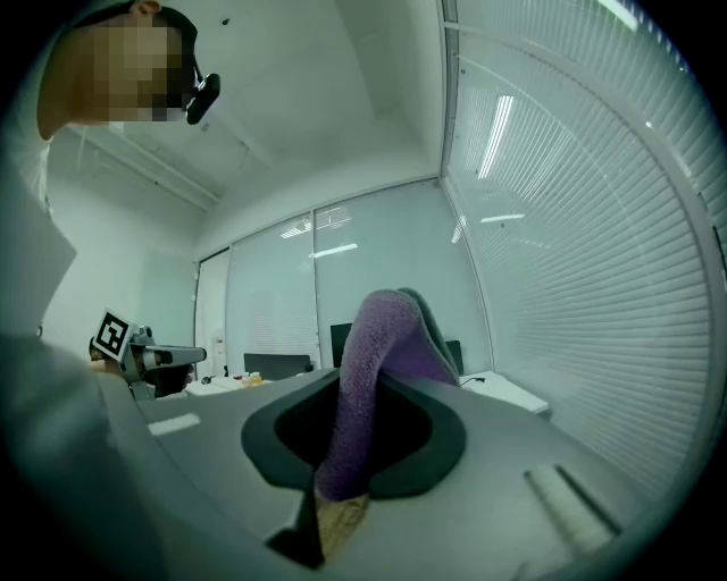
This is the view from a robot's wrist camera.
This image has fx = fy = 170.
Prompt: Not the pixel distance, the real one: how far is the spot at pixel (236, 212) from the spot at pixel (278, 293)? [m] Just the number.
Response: 1.61

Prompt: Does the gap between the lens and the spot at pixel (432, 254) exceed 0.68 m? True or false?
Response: True

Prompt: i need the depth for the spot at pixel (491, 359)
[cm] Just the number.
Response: 103

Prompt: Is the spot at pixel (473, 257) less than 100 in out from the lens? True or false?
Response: True

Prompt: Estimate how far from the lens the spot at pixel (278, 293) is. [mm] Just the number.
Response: 1633

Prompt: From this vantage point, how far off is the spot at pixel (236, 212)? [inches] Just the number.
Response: 83

